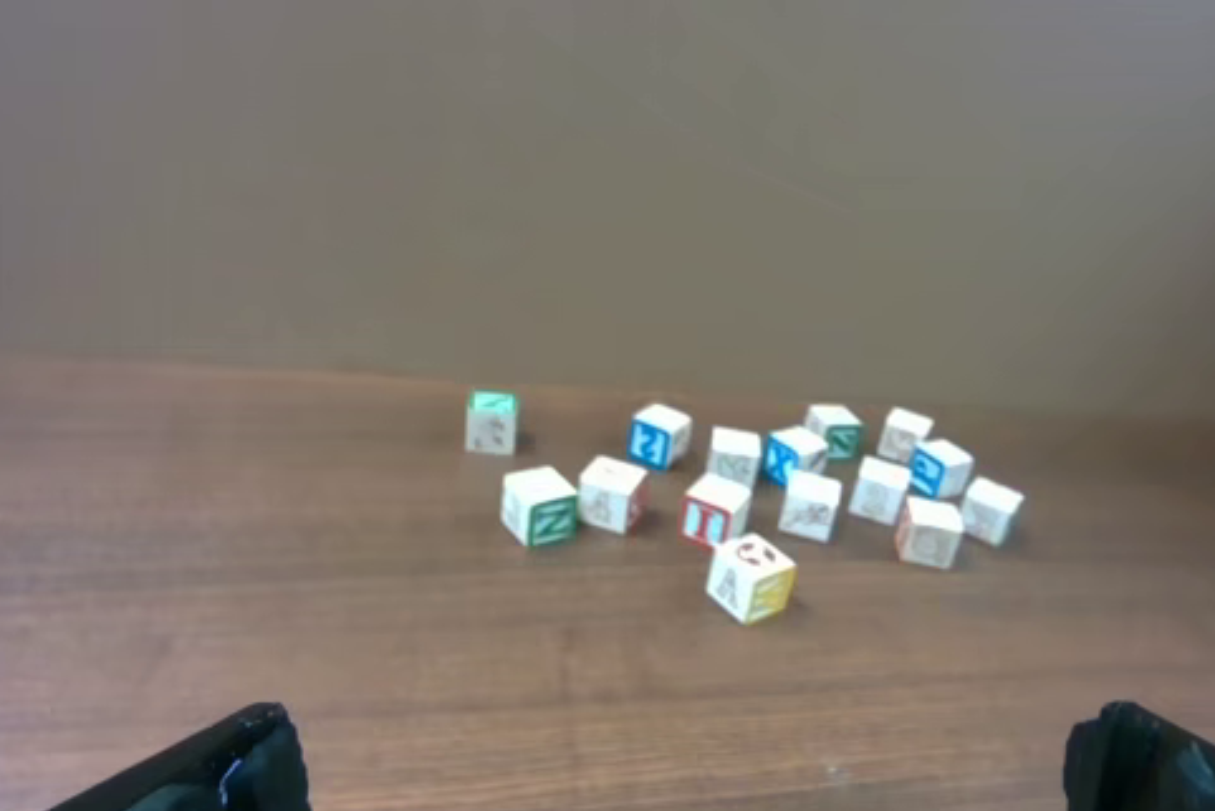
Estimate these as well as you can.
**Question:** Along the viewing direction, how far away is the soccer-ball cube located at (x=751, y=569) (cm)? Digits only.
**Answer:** 39.9

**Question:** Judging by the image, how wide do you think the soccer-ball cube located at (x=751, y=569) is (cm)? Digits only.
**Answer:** 4.5

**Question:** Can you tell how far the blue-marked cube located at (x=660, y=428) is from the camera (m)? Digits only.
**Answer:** 0.527

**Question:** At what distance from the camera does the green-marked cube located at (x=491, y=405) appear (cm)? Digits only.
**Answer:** 50.8

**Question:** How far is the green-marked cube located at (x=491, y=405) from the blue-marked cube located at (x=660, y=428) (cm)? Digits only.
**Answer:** 10.6

